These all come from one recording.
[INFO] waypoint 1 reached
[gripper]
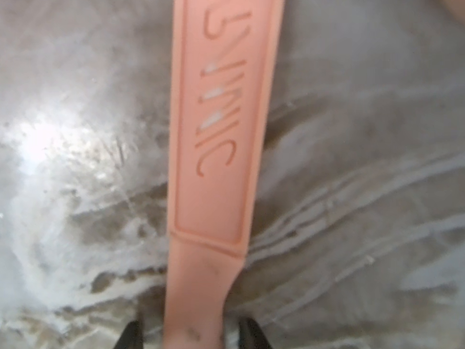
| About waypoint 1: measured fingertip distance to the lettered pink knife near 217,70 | 7.4 cm. |
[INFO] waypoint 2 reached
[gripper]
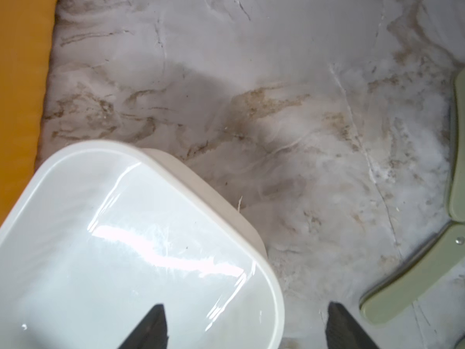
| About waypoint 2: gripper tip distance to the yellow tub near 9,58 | 18.8 cm. |
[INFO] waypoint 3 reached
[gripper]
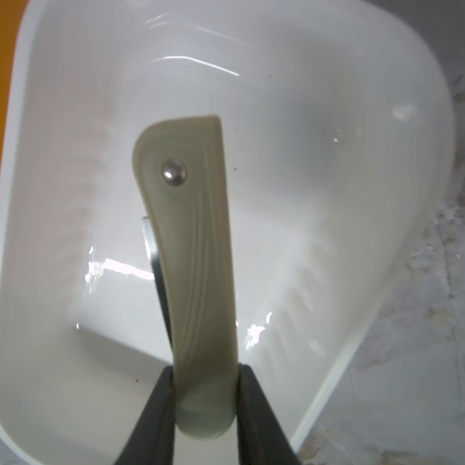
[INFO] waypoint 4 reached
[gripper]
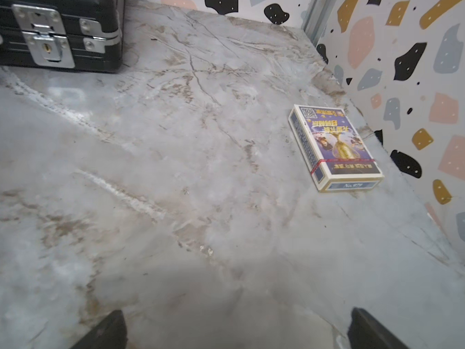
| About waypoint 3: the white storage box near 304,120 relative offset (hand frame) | 5.4 cm to the right / 7.4 cm up / 9.8 cm forward. |
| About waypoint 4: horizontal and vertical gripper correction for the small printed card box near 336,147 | 8.7 cm to the right / 2.5 cm up. |
